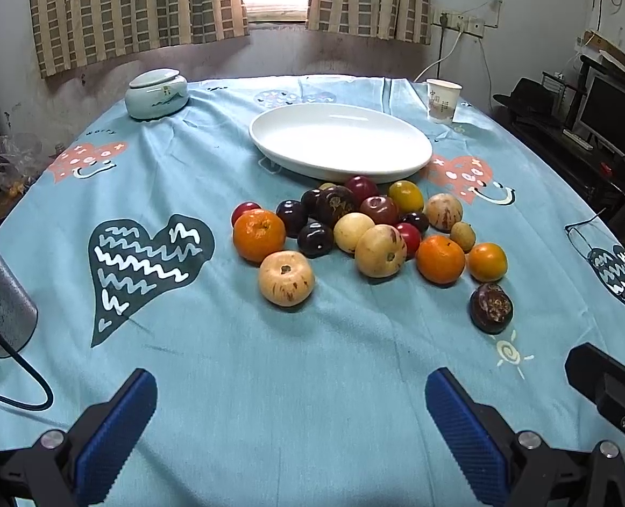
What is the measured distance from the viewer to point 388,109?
1.997 feet

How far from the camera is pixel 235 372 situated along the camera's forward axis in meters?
0.208

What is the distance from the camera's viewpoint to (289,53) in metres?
1.113

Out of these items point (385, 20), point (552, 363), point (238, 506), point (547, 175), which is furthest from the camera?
point (385, 20)

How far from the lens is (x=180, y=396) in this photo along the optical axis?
0.191m

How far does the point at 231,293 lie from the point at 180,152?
0.287m

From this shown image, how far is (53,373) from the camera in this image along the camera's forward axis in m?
0.187

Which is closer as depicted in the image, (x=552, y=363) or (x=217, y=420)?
(x=217, y=420)

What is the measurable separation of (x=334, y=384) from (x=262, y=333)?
0.065 m

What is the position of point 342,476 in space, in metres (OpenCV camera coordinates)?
(0.020, 0.128, 0.159)

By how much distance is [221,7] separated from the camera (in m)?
0.884

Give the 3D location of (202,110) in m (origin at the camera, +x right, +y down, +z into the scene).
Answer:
(-0.211, -0.286, 0.585)

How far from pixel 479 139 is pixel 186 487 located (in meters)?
0.650

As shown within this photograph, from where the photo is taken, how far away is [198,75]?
1116 millimetres

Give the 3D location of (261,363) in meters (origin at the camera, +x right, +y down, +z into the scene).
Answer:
(-0.035, 0.075, 0.214)

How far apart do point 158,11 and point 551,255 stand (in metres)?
1.272

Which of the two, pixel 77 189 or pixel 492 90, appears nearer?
pixel 77 189

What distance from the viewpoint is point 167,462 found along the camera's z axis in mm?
156

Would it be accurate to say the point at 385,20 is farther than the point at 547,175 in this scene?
Yes

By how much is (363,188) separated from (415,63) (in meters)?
1.168

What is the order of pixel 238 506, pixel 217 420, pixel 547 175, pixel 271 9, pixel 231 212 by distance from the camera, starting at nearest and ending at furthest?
pixel 238 506
pixel 217 420
pixel 231 212
pixel 547 175
pixel 271 9

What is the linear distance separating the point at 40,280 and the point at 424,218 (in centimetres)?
39.8

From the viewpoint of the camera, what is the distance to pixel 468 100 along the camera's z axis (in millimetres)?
1272
